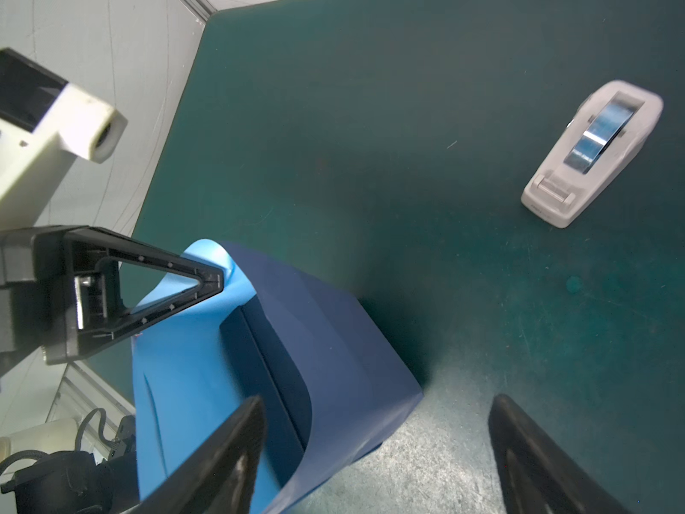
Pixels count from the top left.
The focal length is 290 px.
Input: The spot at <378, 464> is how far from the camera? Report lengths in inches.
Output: 12.2 inches
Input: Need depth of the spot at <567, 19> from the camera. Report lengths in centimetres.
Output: 29.4 centimetres
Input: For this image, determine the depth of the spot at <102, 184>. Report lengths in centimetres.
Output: 60.4 centimetres
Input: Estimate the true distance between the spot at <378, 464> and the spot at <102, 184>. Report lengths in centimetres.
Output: 66.6 centimetres
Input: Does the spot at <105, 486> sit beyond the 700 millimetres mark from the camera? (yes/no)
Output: no
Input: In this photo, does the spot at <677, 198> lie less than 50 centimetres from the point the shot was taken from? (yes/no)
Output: yes
